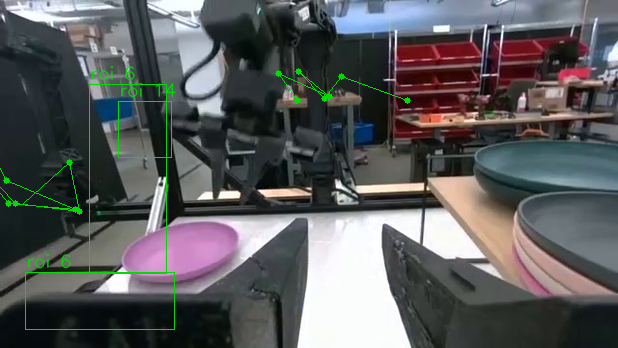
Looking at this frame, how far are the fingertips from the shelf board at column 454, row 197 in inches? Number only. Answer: 12.7
